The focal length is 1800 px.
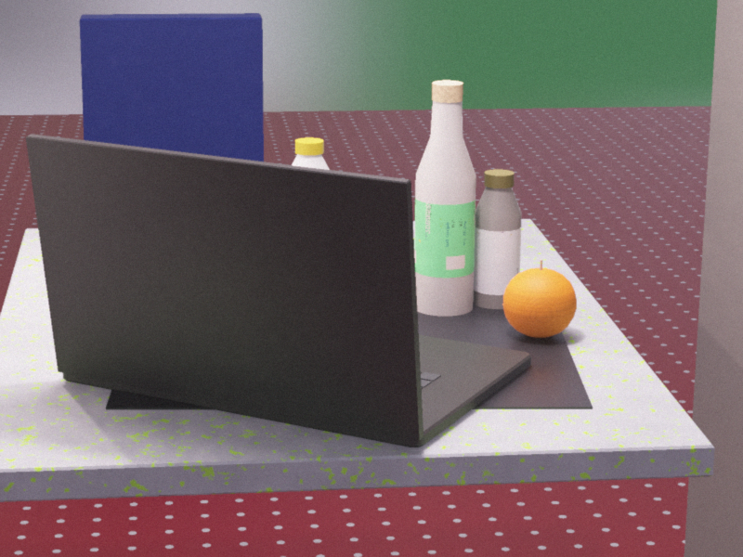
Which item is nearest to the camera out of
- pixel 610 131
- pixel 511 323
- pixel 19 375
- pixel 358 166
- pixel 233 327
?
pixel 233 327

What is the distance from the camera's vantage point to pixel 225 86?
3949 mm

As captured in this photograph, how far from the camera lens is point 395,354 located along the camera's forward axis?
1.429m

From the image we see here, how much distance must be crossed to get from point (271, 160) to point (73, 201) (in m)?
4.039

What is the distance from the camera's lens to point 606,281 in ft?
14.014

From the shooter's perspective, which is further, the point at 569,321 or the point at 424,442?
the point at 569,321

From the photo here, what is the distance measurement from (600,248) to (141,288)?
123.64 inches

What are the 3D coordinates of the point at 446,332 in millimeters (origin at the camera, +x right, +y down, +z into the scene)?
(73, 53, 1754)

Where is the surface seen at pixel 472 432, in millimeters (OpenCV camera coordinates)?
(84, 128, 1499)

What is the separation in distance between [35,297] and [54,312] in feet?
0.958

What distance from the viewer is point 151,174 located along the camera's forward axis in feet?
4.835

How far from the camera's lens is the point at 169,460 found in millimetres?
1432

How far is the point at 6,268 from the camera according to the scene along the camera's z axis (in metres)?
4.340

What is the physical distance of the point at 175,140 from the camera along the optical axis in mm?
3970

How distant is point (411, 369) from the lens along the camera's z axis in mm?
1427

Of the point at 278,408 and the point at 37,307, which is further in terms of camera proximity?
the point at 37,307

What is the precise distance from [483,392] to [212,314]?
9.72 inches
